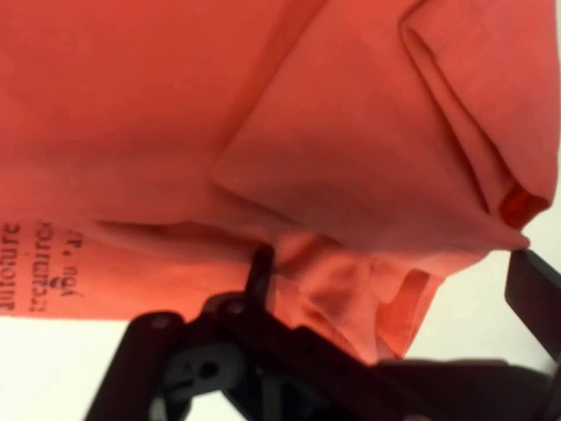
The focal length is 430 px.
whether the point at (x=139, y=404) is farther from the viewer than the point at (x=440, y=142)
Answer: no
the camera and the point at (x=522, y=56) more than 60 mm apart?
Answer: yes
which is nearer, the point at (x=26, y=178) or the point at (x=87, y=290)
Answer: the point at (x=26, y=178)
Guess how far the point at (x=364, y=101) is from the lens.
Answer: approx. 130 mm
If I'm looking through this camera, how far away is the point at (x=347, y=75)?
Answer: approx. 127 mm
